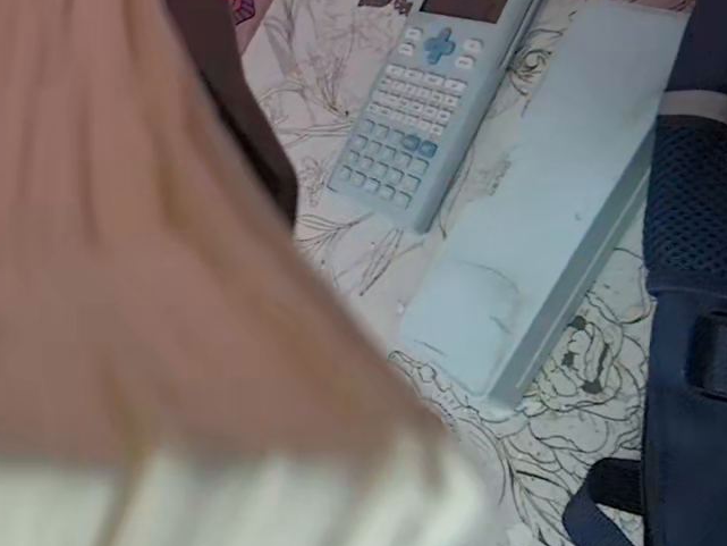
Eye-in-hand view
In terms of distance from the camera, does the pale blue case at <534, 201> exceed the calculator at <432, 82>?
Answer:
No
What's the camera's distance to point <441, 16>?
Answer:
52.6 centimeters
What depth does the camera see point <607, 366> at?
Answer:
43.5 centimeters
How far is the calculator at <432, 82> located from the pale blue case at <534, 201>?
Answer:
10.9 centimeters
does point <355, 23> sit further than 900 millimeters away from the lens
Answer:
No
